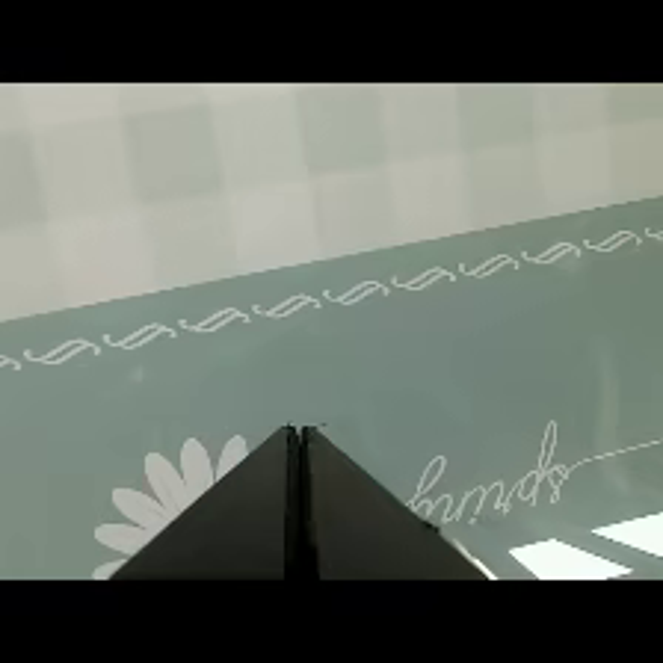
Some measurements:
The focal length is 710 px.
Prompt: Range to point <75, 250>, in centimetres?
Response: 30.9

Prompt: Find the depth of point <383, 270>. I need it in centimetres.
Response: 34.0

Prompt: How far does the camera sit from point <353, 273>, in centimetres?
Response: 33.7

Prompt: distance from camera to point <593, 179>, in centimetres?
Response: 35.6

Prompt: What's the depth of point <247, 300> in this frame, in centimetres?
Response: 32.8

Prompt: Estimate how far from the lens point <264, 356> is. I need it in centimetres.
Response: 33.4

